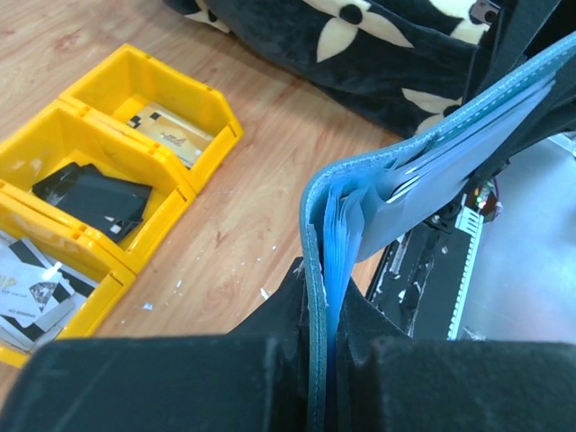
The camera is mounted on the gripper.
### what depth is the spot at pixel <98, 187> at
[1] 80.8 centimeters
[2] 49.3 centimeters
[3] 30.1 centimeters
2

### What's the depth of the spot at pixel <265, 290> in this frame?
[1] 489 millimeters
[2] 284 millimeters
1

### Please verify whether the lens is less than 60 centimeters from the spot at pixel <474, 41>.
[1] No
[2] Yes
2

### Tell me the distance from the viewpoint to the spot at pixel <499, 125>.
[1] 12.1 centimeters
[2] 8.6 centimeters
1

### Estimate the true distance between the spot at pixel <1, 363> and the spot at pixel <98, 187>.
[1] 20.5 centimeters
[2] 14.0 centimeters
1

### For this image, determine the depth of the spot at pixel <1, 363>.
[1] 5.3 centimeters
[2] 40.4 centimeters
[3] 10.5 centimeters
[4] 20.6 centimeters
2

